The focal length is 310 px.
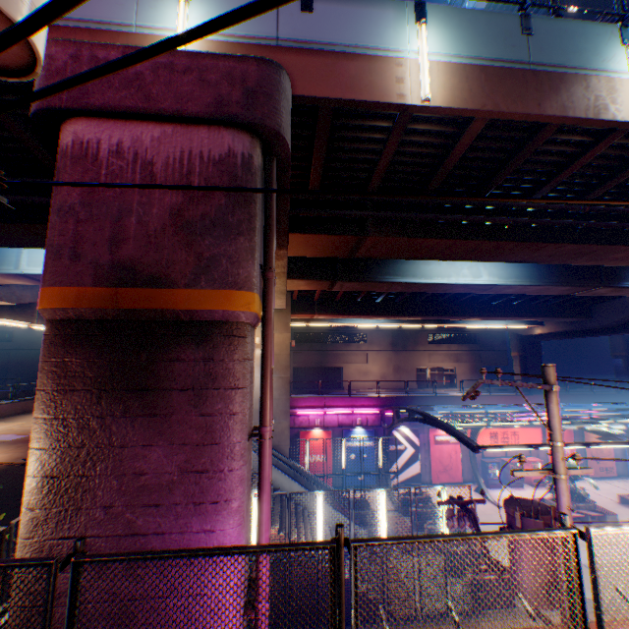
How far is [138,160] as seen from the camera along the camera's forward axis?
5.09 metres

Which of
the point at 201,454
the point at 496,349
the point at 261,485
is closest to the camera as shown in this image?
the point at 201,454

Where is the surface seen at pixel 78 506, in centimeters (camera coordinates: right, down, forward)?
(-326, 265, 434)

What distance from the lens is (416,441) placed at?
26.0 m

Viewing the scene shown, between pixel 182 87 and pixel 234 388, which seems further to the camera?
pixel 182 87

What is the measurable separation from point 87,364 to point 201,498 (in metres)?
2.57

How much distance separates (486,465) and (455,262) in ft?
61.7

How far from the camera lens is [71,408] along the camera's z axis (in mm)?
4512

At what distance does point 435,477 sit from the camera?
2569 cm

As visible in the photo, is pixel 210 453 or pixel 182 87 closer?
pixel 210 453

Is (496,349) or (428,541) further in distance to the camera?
(496,349)

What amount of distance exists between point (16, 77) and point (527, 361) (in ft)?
150

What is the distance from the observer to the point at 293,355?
46.9 m

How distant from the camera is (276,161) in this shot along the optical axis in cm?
600

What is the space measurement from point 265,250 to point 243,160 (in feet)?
4.98

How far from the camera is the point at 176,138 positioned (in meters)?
5.21

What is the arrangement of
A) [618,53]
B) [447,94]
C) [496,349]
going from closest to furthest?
[447,94] < [618,53] < [496,349]

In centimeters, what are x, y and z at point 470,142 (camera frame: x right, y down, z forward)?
(380, -421, 768)

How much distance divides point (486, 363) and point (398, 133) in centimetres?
5027

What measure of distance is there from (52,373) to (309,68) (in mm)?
7281

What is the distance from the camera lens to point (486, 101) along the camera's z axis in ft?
22.4

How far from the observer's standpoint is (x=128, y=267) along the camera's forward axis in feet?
15.8

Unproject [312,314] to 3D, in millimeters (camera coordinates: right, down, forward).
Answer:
(-204, -41, 26109)
